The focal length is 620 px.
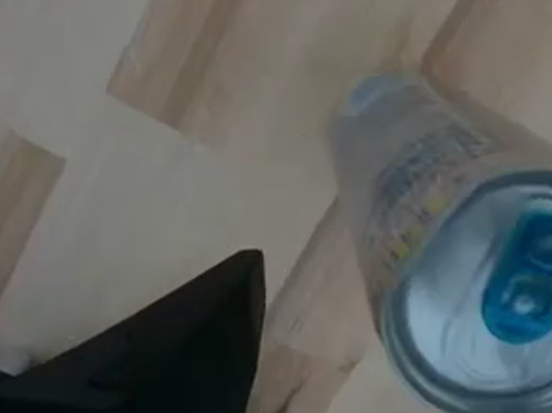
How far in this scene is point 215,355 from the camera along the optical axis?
0.259 ft

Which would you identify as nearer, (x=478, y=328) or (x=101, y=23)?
(x=478, y=328)

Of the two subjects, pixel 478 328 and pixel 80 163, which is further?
pixel 80 163

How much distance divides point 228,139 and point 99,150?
0.153 ft

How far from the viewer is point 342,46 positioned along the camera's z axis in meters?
0.221

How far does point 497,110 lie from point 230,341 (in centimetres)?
17.7

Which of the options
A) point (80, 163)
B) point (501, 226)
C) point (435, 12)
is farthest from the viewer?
point (80, 163)

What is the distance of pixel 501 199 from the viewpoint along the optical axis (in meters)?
0.101

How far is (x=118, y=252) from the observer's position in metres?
0.251

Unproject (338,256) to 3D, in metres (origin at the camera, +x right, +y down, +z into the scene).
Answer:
(0.026, 0.020, 0.248)

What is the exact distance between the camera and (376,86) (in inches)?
8.57

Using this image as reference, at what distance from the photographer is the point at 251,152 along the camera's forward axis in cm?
23.6

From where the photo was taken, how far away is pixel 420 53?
0.724 ft

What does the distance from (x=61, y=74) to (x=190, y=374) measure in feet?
0.598

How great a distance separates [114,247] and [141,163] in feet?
0.116

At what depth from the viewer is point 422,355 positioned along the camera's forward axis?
0.110m

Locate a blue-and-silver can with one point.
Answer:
(484,279)

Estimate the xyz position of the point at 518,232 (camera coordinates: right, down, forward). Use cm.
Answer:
(4.2, 0.5, 10.2)
